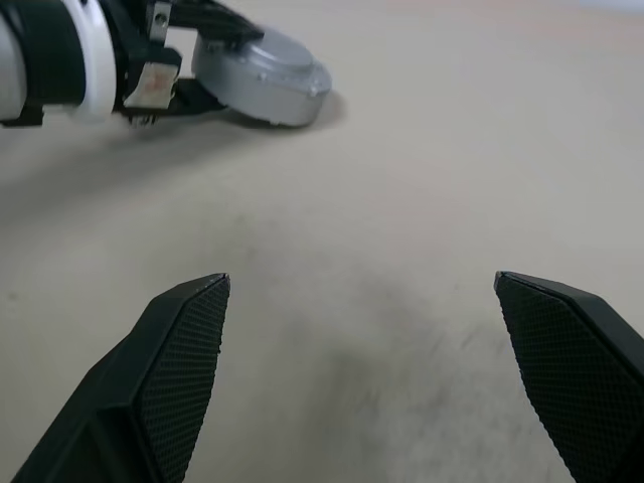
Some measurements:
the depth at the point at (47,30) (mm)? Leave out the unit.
160
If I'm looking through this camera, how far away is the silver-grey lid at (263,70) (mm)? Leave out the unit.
224
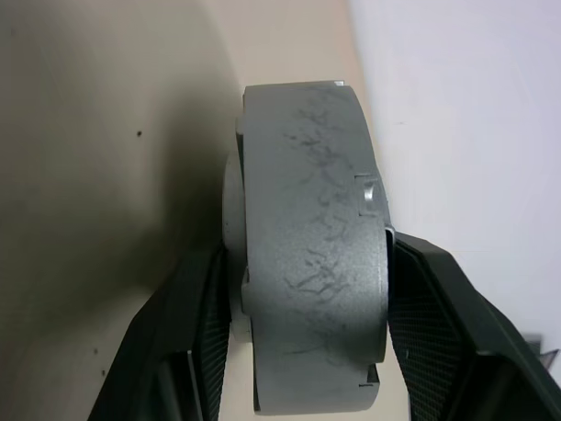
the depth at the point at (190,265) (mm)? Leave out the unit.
76
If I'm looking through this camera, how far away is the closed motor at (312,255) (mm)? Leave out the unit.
74
